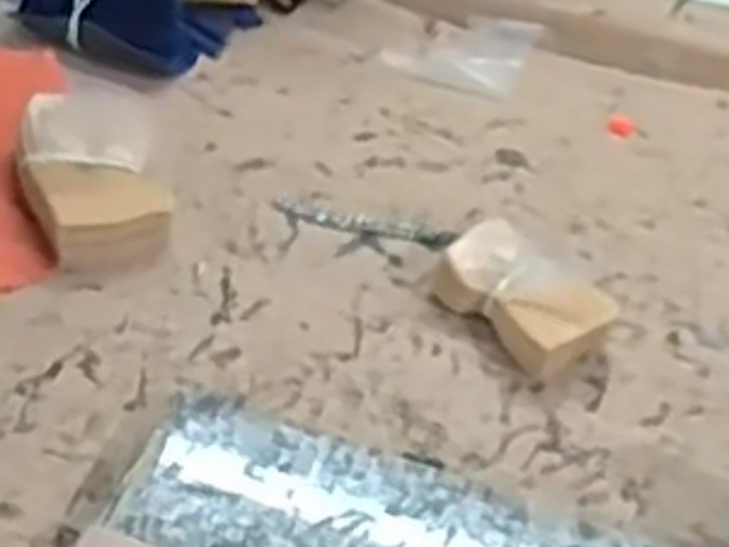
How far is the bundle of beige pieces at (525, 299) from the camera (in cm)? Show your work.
Edge pixels: (455, 239), (588, 353)
Actual span ~ 8.3 cm
Span in pixels = sqrt((588 - 455)**2 + (353 - 239)**2) = 175 px
Focal length ~ 1410 px
Distance = focal length * actual span / span in pixels = 1410 * 8.3 / 175 = 66.9 cm
